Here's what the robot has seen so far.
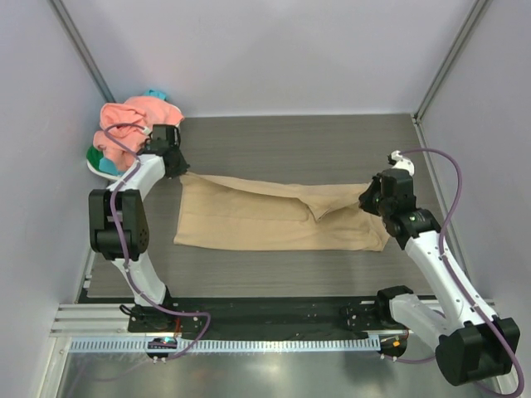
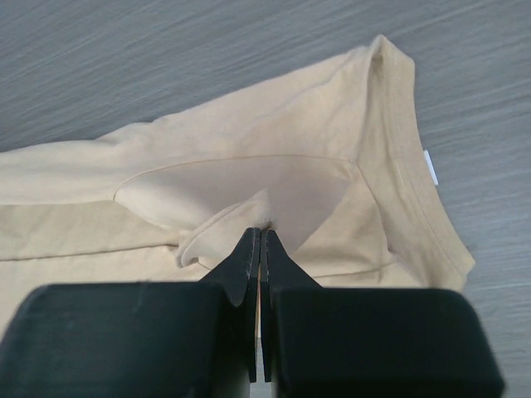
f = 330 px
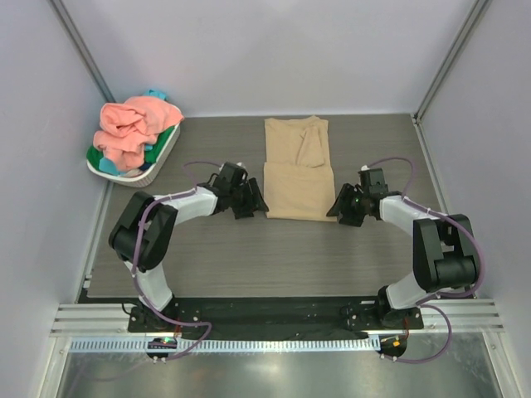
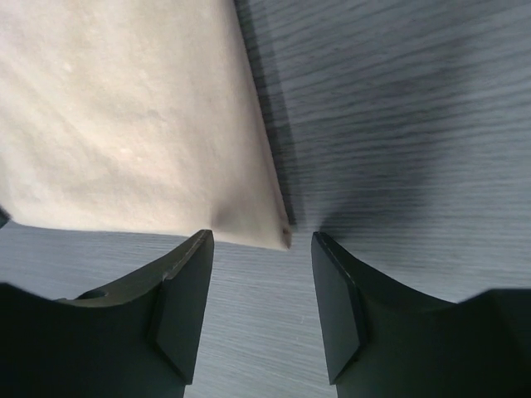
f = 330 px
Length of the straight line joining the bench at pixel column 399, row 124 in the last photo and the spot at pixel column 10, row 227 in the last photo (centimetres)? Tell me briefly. roughly 38.5 centimetres
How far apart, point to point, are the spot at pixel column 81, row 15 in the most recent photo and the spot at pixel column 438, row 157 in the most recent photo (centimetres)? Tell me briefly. Estimated: 17.2 centimetres.
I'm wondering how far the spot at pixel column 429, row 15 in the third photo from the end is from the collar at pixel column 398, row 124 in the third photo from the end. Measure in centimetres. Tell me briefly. Best guess: 9.4 centimetres.
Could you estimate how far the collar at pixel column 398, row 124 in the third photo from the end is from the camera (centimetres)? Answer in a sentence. I'd estimate 27.4 centimetres.
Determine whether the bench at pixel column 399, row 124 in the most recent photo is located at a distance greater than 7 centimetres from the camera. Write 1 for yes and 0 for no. 1
